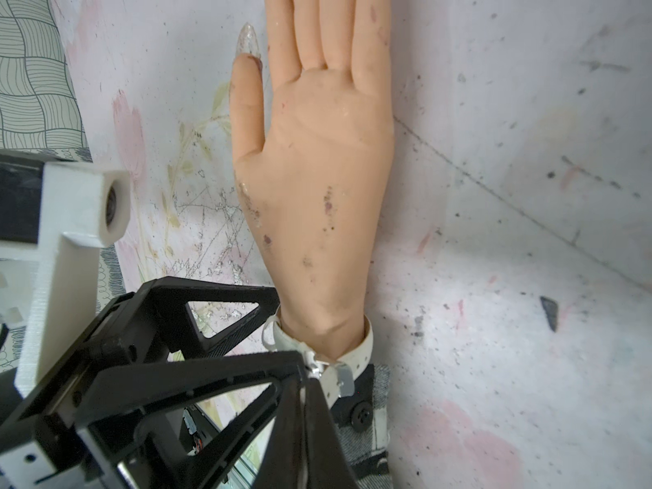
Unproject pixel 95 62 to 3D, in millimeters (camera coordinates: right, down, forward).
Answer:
(-329, -242, 353)

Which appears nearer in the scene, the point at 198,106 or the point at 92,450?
the point at 92,450

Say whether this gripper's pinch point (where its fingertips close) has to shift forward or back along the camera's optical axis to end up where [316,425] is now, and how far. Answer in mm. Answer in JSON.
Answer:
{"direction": "back", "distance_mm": 29}

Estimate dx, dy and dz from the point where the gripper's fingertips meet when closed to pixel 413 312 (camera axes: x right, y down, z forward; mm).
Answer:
(52, -17, 48)

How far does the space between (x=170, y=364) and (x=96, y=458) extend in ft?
0.10

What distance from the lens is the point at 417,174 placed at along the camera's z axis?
0.412ft

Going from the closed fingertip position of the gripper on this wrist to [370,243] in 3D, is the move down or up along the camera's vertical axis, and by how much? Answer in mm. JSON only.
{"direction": "up", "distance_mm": 50}

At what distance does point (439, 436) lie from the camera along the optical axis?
0.15m

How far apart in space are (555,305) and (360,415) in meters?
0.10

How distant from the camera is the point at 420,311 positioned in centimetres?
14.1

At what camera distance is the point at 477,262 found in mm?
120

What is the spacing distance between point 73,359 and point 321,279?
4.44 inches

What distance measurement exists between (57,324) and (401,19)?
0.18 meters

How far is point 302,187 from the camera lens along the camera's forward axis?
118 millimetres

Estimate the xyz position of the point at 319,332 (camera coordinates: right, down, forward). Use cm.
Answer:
(-0.4, 3.7, 12.7)

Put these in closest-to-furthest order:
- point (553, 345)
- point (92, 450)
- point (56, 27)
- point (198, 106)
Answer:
point (92, 450), point (553, 345), point (198, 106), point (56, 27)

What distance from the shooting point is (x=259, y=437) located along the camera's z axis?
0.235ft

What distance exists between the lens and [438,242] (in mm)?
127

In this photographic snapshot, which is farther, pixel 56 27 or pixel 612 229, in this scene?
pixel 56 27

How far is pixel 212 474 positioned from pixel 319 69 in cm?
16.4

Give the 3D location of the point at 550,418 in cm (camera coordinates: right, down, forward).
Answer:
(8.7, 6.4, 11.9)

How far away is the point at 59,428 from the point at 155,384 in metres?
0.04

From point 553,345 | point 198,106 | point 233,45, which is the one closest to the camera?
point 553,345

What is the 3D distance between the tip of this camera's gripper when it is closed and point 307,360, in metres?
0.03

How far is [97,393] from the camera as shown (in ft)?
0.28

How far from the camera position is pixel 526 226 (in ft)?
0.35

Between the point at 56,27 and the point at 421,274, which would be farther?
the point at 56,27
